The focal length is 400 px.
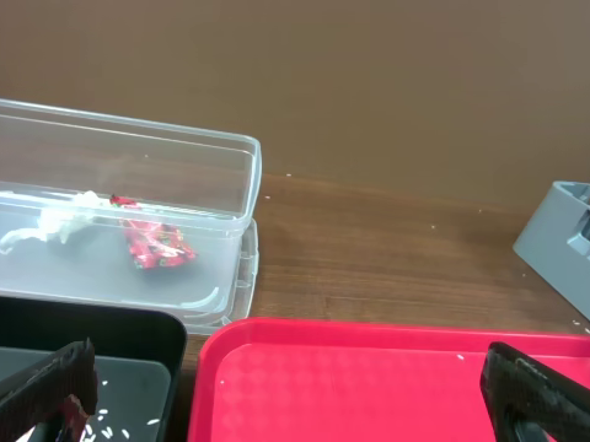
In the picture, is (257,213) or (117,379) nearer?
(117,379)

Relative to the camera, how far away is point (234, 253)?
29.5cm

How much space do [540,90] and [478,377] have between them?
454 millimetres

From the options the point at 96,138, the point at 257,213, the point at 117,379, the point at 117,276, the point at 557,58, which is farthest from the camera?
the point at 557,58

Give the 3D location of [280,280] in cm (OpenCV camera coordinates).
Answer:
(-1.4, 5.9, 39.5)

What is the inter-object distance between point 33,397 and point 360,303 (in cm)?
33.4

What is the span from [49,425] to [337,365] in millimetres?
253

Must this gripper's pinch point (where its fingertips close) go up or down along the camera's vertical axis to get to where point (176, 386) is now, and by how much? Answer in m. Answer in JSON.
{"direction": "down", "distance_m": 0.069}

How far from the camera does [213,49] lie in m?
0.524

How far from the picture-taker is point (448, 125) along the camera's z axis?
1.949ft

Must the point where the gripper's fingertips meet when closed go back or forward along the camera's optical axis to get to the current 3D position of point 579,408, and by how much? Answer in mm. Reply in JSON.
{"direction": "back", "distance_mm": 30}

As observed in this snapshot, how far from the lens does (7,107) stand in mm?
401

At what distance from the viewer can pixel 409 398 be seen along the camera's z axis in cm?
29.5

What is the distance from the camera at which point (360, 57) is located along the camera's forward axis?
1.769 ft

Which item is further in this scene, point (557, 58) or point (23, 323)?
point (557, 58)

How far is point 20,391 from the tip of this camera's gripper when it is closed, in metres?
0.054

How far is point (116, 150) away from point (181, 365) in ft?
0.867

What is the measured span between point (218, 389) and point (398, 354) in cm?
15.1

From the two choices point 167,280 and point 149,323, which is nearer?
point 149,323

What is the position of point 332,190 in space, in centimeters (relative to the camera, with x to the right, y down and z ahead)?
(5.6, -4.5, 59.7)

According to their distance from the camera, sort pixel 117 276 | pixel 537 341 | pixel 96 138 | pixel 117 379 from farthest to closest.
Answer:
pixel 96 138 > pixel 537 341 > pixel 117 276 > pixel 117 379

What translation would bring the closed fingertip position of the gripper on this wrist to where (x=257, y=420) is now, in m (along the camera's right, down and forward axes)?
(-0.023, 0.097, 0.165)

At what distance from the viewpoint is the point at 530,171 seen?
64.0 cm

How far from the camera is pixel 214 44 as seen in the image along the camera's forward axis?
0.521 meters

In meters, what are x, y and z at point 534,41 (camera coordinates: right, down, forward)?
(0.325, -0.245, 0.541)

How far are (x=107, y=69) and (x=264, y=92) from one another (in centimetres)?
21.1

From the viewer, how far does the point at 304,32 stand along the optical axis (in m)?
0.520
